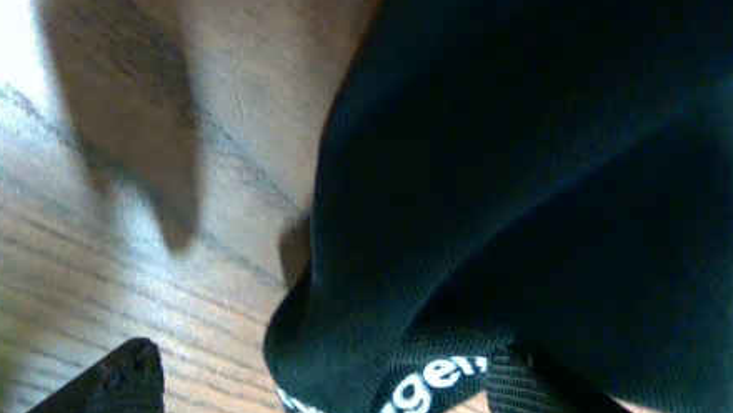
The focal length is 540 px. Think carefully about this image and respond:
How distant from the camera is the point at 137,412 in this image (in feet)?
0.285

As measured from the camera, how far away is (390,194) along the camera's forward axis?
8.7 centimetres

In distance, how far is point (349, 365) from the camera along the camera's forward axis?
9.3 cm

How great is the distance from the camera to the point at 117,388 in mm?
78

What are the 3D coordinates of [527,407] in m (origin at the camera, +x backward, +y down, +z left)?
(-0.086, 0.030, -0.024)

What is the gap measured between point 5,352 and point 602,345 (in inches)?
4.68

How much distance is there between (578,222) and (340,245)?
0.151 feet

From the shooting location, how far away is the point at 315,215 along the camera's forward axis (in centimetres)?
9.4

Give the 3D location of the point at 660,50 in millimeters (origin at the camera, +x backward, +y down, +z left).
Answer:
(-80, -23, -43)

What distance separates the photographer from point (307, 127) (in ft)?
0.316

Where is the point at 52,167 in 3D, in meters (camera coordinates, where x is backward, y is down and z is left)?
(-0.088, -0.007, 0.054)

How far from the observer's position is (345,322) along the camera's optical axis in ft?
0.293

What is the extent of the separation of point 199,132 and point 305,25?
0.026 metres

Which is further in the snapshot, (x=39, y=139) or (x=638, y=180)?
(x=638, y=180)

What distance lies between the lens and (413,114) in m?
0.088

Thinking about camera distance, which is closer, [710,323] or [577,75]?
[577,75]

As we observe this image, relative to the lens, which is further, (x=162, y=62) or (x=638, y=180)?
(x=638, y=180)

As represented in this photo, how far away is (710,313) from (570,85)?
0.186 ft

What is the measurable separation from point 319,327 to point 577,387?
0.040m

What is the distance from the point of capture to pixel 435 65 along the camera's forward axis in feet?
0.286

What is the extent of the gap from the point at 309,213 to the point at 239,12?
0.139 feet
